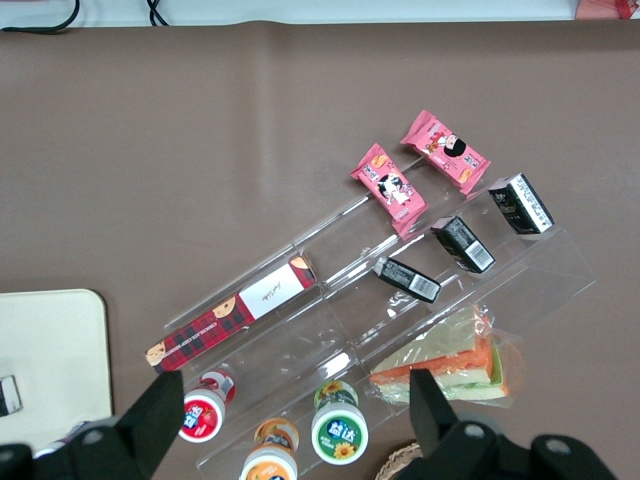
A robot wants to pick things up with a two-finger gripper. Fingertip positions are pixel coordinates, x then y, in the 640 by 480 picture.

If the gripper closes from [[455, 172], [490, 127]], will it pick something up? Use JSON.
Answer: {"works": false, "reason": "finger_hits_object"}

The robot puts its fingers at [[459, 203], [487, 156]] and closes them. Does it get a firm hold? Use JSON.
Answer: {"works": false, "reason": "off_balance"}

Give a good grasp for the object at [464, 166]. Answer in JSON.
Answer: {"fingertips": [[424, 178], [457, 133]]}

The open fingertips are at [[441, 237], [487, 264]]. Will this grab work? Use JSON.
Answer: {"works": false, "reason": "finger_hits_object"}

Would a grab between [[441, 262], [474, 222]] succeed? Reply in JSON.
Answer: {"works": true}

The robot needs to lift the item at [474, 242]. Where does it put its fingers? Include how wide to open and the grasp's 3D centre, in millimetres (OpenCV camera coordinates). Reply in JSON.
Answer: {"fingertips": [[437, 264], [483, 225]], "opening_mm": 76, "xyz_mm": [172, 6, 487]}

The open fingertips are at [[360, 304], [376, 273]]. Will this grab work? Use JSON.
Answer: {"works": false, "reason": "finger_hits_object"}

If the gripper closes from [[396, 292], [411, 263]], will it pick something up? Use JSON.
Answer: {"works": true}

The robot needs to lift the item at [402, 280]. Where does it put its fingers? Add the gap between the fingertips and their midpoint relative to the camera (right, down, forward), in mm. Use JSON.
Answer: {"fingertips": [[394, 295], [412, 260]], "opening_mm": 50, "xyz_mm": [100, 47, 487]}

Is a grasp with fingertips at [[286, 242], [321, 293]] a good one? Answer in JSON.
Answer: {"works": false, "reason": "off_balance"}

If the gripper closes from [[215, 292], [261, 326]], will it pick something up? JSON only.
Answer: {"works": true}

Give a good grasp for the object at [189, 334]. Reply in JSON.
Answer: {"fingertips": [[222, 291], [247, 332]]}

